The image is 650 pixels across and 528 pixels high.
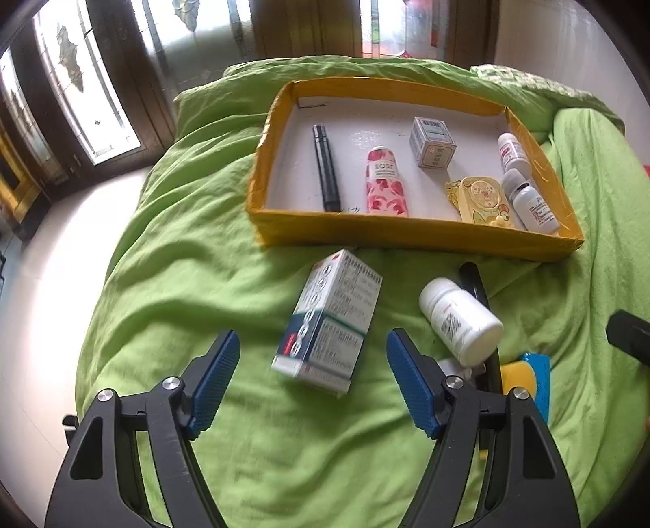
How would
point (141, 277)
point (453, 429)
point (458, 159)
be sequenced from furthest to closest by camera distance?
point (458, 159), point (141, 277), point (453, 429)

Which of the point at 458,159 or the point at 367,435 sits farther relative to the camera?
the point at 458,159

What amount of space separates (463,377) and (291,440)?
110 mm

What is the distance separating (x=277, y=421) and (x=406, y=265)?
13.9cm

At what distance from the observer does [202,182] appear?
0.230 metres

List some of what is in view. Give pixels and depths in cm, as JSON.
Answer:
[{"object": "green bed", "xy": [163, 252], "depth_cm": 18.3}, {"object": "yellow tray", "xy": [406, 234], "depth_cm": 16.3}, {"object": "medicine box", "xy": [331, 317], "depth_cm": 12.9}]

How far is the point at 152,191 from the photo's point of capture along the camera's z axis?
220mm

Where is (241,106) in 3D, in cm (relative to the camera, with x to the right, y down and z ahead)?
(-9.7, -21.8, 28.1)

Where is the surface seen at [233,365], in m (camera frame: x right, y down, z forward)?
(-0.035, 0.044, 0.102)

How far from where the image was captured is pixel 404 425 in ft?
0.403

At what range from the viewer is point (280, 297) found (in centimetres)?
16.0

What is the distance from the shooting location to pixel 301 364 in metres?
0.115

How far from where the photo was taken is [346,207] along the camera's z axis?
0.205 m

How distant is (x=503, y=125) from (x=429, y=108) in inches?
4.68

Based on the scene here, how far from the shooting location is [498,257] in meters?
0.174

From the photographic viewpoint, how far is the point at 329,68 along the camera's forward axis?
27.6 centimetres

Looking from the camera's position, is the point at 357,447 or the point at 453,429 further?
the point at 357,447

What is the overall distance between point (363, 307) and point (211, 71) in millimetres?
1191
